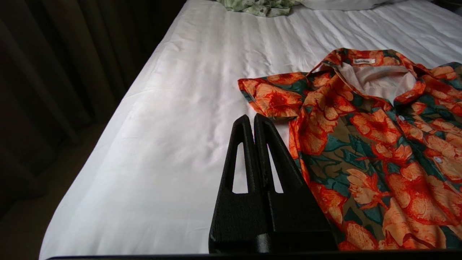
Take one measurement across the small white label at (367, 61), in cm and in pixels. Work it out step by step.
Actual span ≈ 6.0 cm
Opposite edges: (353, 61), (375, 61)
Apparent span = 375 − 353 = 22 px
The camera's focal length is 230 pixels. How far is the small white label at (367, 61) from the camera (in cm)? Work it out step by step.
Depth = focal length × actual span ÷ apparent span = 230 × 6.0 ÷ 22 = 62.7 cm
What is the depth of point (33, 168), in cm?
100.7
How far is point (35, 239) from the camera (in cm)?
88.3
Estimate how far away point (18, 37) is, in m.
0.873
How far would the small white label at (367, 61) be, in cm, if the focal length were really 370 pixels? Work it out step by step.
Depth = focal length × actual span ÷ apparent span = 370 × 6.0 ÷ 22 = 100.9 cm
